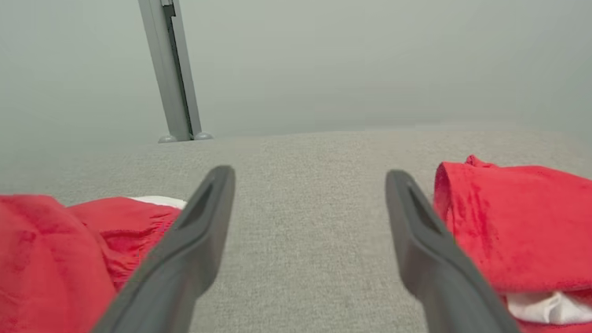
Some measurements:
Along the viewing direction, how far away is the spot at pixel [575, 276]?
a) 12.6 cm
b) 20.4 cm
c) 7.8 cm
-> b
What is the depth value of the spot at pixel [390, 107]?
a) 41.2 cm
b) 22.6 cm
c) 137.1 cm
d) 75.1 cm
-> d
Compute the depth of the spot at pixel [115, 184] in camera coordinates.
a) 37.7 cm
b) 22.6 cm
-> a
Compute the depth of the spot at pixel [453, 32] in camera coordinates.
a) 67.8 cm
b) 130.9 cm
-> a
distance camera the spot at pixel [316, 31]
a) 110.1 cm
b) 41.9 cm
c) 67.9 cm
-> c
Is the spot at pixel [104, 103] more than 40 cm from where the picture was taken?
a) Yes
b) No
-> a
Estimate the distance between the camera and the spot at pixel [323, 164].
a) 65.5 cm
b) 39.3 cm
c) 109.4 cm
-> b
